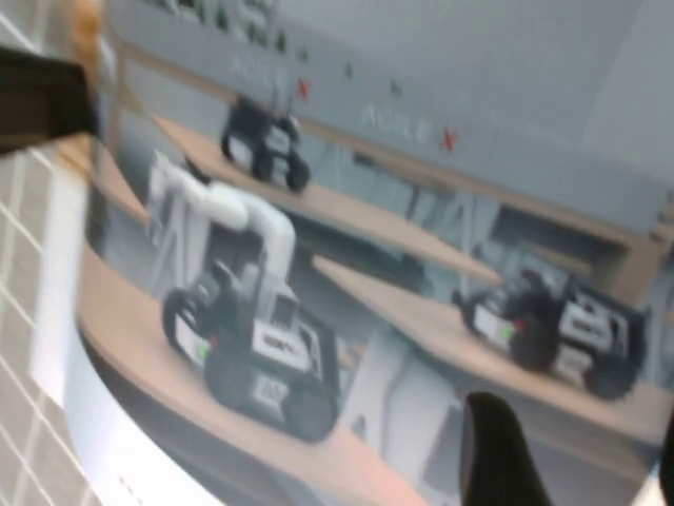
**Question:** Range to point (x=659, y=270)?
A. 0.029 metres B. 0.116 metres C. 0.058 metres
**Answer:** B

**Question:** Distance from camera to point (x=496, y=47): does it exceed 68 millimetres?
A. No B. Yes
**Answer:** B

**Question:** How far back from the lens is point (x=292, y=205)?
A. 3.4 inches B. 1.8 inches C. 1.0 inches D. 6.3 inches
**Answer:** D

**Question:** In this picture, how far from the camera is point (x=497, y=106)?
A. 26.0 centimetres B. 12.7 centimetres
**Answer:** B

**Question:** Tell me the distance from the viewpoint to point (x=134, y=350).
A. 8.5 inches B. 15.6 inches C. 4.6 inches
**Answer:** A

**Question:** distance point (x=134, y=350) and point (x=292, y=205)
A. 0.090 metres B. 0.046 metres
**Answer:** A

